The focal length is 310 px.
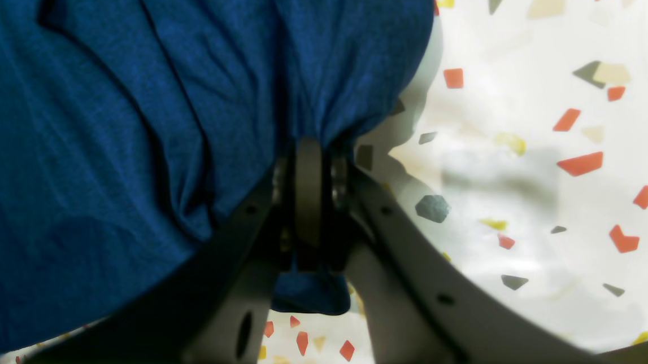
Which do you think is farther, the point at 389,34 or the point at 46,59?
the point at 46,59

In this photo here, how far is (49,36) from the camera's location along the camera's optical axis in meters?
0.155

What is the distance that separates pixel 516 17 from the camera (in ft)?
0.384

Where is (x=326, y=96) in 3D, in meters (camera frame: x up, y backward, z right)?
(0.031, -0.114, 0.001)

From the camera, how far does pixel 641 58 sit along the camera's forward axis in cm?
11.0

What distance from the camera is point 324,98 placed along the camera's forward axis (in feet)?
0.376

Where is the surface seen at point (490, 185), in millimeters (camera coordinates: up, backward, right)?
(-2, -134, 71)

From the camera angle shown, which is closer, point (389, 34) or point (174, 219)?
point (389, 34)

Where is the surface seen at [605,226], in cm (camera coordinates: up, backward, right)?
(-1.8, -12.5, 11.3)

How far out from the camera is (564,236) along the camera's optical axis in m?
0.131

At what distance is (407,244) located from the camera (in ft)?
0.237

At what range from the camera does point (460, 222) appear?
14.1 centimetres

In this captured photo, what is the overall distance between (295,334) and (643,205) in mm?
172

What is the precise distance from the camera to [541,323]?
0.139 m

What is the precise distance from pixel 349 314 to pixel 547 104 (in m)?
0.132

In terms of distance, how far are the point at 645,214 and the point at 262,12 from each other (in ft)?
0.560

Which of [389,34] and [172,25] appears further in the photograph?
[172,25]

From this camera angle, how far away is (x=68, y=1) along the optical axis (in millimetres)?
150

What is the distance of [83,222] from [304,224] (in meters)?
0.166

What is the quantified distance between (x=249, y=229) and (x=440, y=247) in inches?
4.07

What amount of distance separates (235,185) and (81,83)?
0.097 metres
